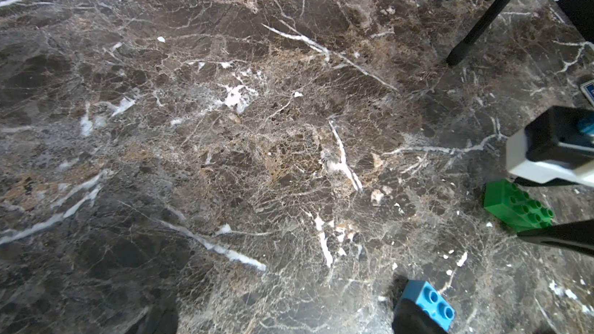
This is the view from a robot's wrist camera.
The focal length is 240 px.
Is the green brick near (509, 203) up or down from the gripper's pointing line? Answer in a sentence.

Move down.

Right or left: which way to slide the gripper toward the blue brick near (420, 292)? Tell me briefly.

Right, no doubt.

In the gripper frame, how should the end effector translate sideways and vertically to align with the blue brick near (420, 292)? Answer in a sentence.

It's 11 centimetres right and 8 centimetres down in the gripper's frame.

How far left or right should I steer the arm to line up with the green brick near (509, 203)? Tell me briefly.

24 centimetres right, roughly.

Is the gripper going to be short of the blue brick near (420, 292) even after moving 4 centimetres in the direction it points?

Yes

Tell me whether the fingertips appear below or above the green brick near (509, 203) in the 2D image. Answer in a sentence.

The fingertips appear below the green brick near (509, 203) in the 2D image.

